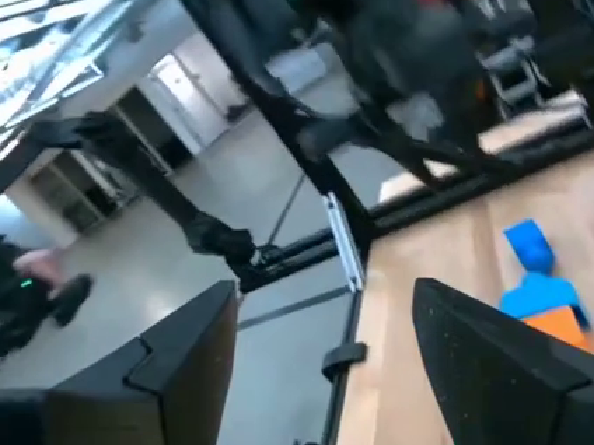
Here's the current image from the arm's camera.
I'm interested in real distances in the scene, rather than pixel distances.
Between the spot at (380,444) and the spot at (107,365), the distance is 42.0 cm.
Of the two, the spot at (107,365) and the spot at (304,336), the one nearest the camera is the spot at (107,365).
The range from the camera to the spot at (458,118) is 34.3 cm.
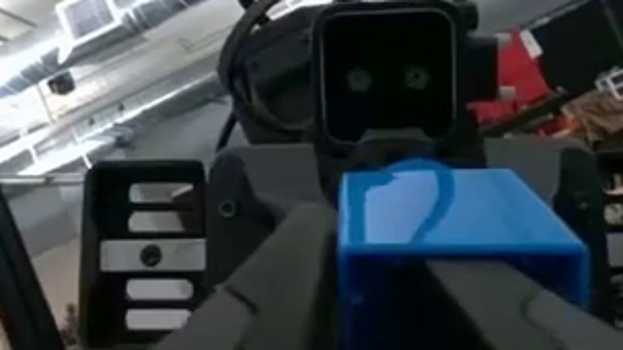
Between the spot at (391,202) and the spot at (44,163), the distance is 513.0 cm.
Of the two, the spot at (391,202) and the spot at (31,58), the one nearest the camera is the spot at (391,202).
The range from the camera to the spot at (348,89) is 21.7 cm.
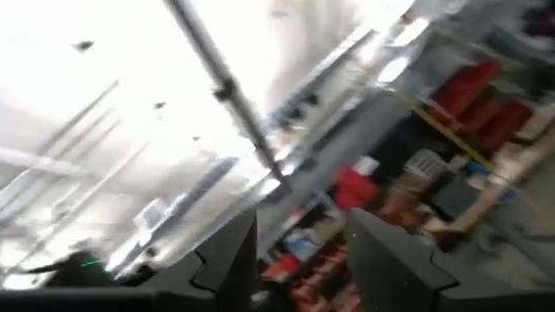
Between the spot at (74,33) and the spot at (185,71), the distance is 96.8 cm.
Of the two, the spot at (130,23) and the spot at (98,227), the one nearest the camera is the spot at (130,23).
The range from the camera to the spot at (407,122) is 474.5 cm.
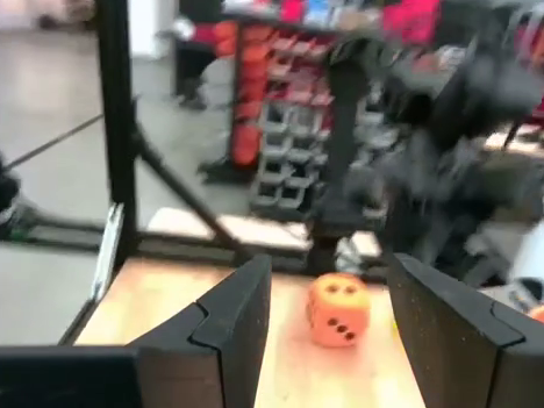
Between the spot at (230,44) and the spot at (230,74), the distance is 19.1 cm.
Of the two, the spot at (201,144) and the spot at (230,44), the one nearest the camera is the spot at (230,44).
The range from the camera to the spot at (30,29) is 516.8 cm.
